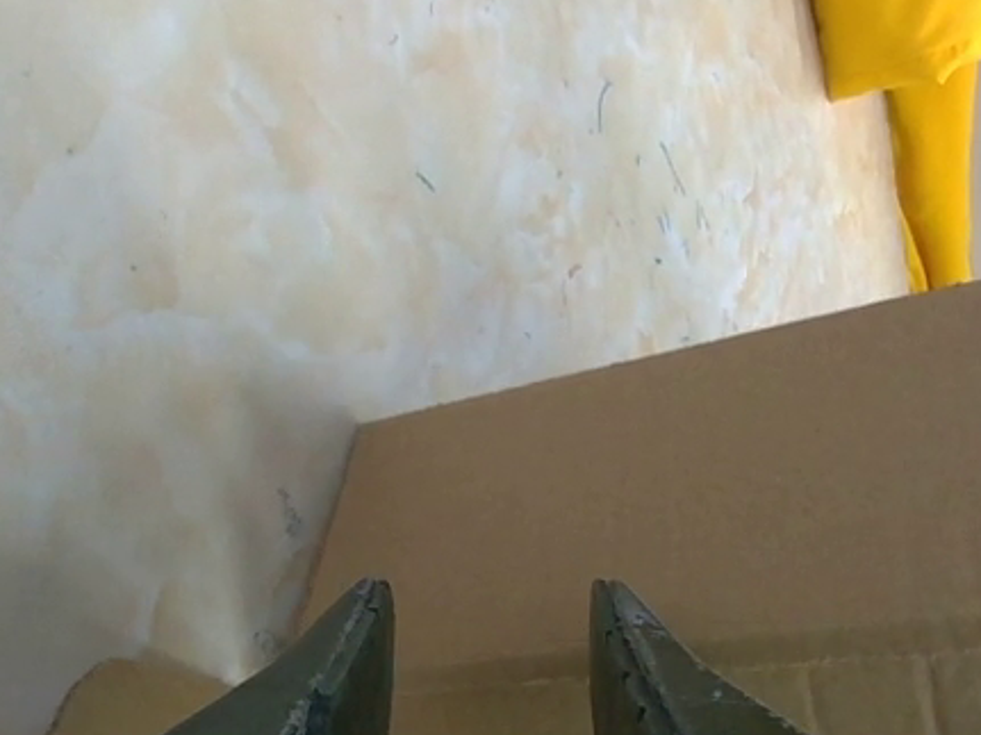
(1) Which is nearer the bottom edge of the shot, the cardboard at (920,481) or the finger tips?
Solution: the finger tips
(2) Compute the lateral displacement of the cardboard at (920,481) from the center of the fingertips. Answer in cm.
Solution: right by 6.0 cm
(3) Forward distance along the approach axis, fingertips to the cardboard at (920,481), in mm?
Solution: 7 mm
